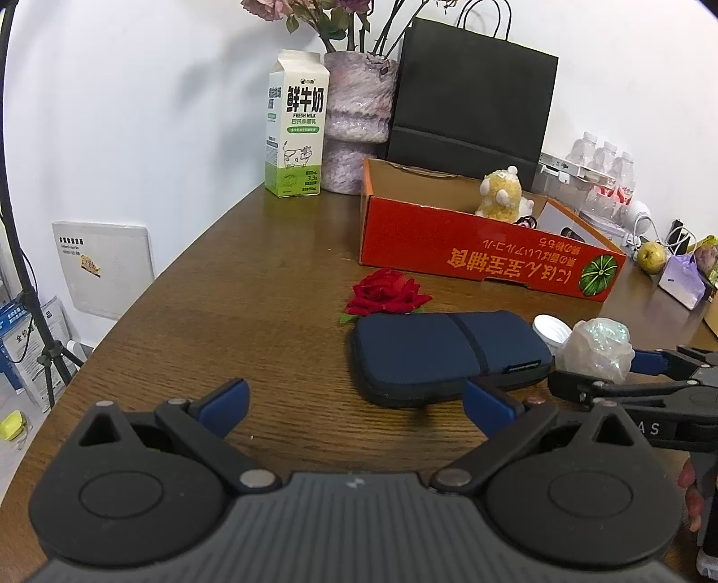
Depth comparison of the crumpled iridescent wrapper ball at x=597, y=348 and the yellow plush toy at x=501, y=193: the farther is the yellow plush toy.
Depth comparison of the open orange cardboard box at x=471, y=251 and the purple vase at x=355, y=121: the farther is the purple vase.
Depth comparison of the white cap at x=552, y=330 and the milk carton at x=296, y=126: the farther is the milk carton.
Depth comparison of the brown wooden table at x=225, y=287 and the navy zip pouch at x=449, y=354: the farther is the brown wooden table.
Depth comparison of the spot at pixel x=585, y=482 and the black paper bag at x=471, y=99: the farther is the black paper bag at x=471, y=99.
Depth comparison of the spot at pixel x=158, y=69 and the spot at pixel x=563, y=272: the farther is the spot at pixel x=158, y=69.
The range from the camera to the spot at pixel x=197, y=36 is 46.9 cm.
